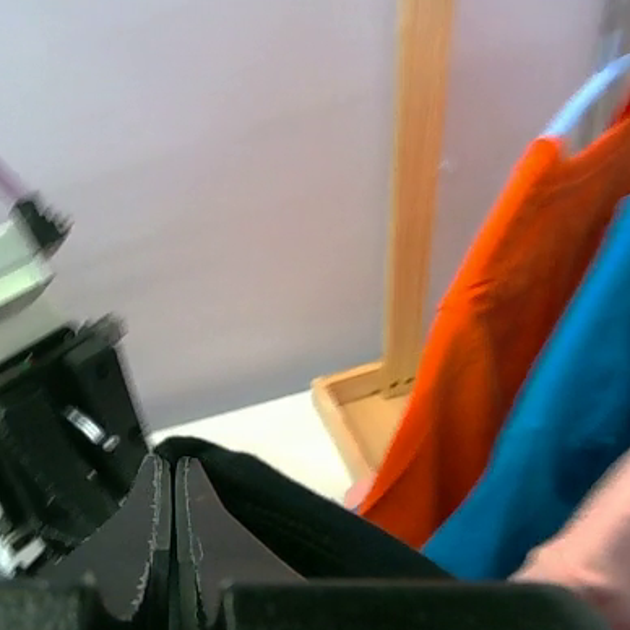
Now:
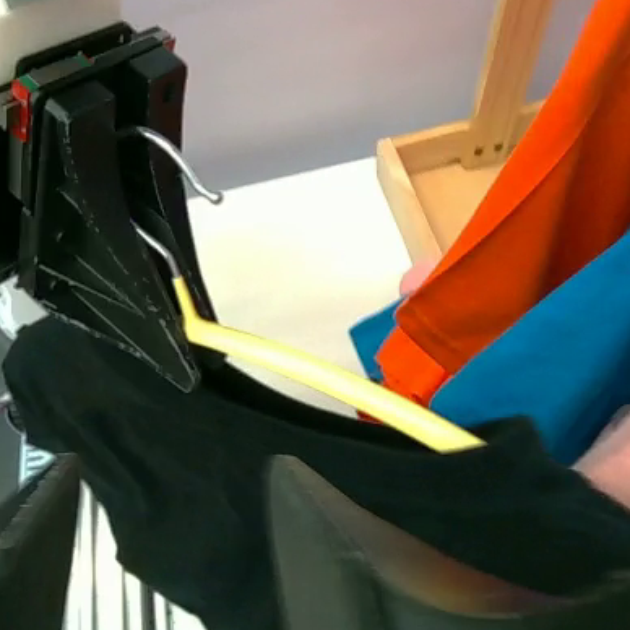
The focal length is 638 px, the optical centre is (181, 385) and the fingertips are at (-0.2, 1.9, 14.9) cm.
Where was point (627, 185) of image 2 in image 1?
[477, 436]
